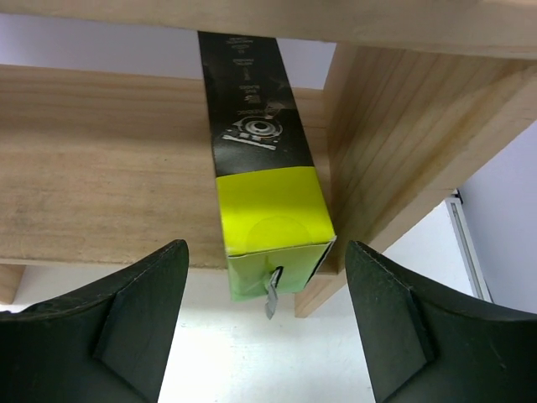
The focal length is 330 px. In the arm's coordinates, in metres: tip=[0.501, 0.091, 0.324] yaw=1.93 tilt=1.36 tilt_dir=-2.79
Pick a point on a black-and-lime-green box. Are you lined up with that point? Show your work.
Black-and-lime-green box: pixel (277, 224)
Spot straight below the gripper: (259, 247)
Gap right in the picture ~ 0.009 m
Gap up in the picture ~ 0.012 m
Picture right, in the arm's axes = (cos(yaw), sin(yaw)) = (cos(1.93), sin(1.93)) = (-0.352, 0.936)
Picture up, in the arm's axes = (-sin(yaw), cos(yaw)) = (-0.936, -0.352)
Move = gap right * picture right + gap up * picture up = 0.009 * (-0.352, 0.936) + 0.012 * (-0.936, -0.352) = (-0.014, 0.004) m
Target = tip + move = (0.501, 0.091) + (-0.014, 0.004) = (0.487, 0.095) m
Distance to move = sqrt((-0.014)**2 + 0.004**2) = 0.015 m
Lined up (within 0.02 m)? 0.015 < 0.02, so yes
